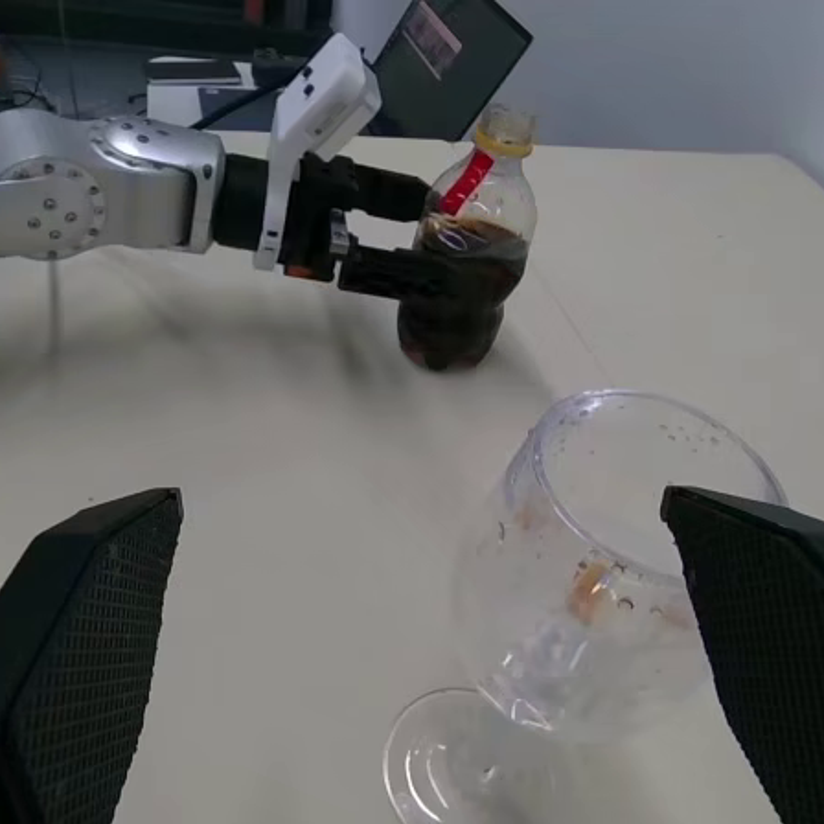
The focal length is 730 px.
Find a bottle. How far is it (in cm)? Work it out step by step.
Position in the image: (479, 219)
Edge pixels: (437, 369), (510, 108)
Apparent size = √((510 − 437)² + (369 − 108)²) = 271 px
Actual size ≈ 14.6 cm
Depth = focal length × actual size / apparent size = 730 × 14.6 / 271 = 39.3 cm
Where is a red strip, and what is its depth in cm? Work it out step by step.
Position in the image: (479, 166)
Edge pixels: (447, 212), (486, 154)
Apparent size = √((486 − 447)² + (212 − 154)²) = 70 px
Actual size ≈ 3.3 cm
Depth = focal length × actual size / apparent size = 730 × 3.3 / 70 = 34.4 cm
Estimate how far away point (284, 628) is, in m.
0.310
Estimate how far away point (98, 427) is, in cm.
37.9
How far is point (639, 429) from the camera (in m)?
0.183
